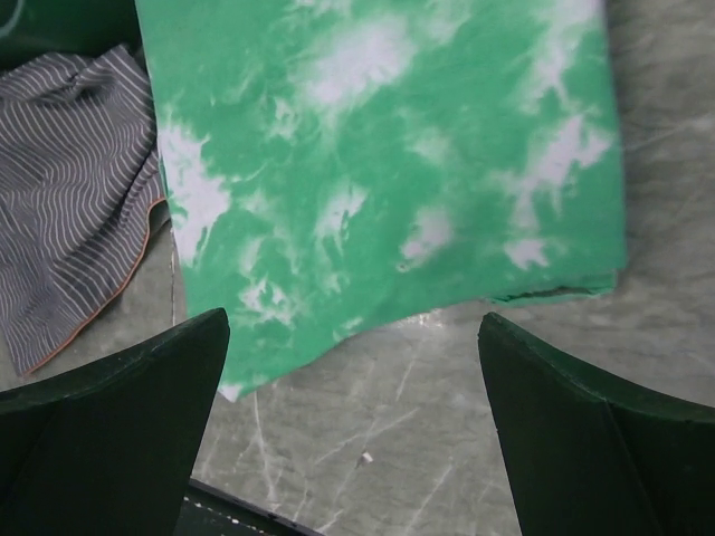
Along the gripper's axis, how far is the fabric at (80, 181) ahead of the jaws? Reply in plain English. The forward offset of the fabric at (80, 181) from the gripper's fingertips along the approach axis is 8 in.
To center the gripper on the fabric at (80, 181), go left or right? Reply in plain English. In this image, the fabric at (80, 181) sits on the gripper's left.
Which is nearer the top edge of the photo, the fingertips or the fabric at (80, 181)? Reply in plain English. The fabric at (80, 181) is nearer the top of the photo than the fingertips.
